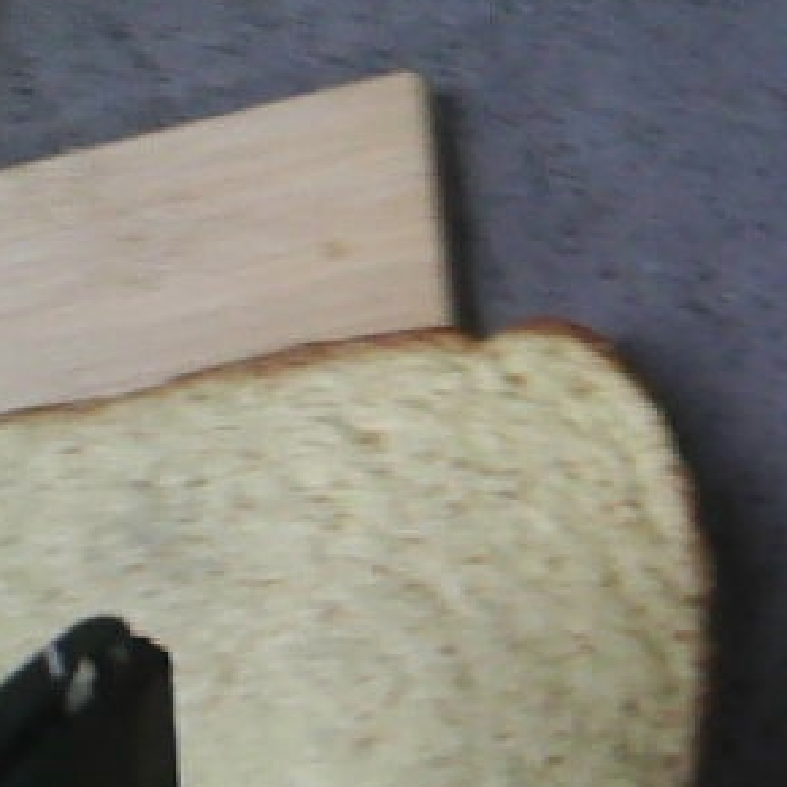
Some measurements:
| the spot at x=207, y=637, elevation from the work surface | 29 mm |
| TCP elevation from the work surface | 138 mm |
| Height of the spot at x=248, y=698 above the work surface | 28 mm |
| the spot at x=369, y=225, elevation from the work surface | 17 mm |
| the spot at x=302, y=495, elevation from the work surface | 31 mm |
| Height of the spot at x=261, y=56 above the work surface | 0 mm |
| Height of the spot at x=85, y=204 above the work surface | 18 mm |
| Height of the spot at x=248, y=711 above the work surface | 28 mm |
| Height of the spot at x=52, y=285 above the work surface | 17 mm |
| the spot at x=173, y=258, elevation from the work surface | 17 mm |
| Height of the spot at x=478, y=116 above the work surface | 0 mm |
